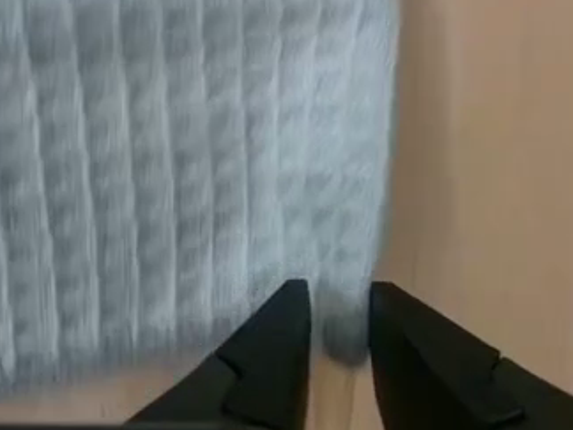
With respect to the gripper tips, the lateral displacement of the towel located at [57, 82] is 2.0 in left.
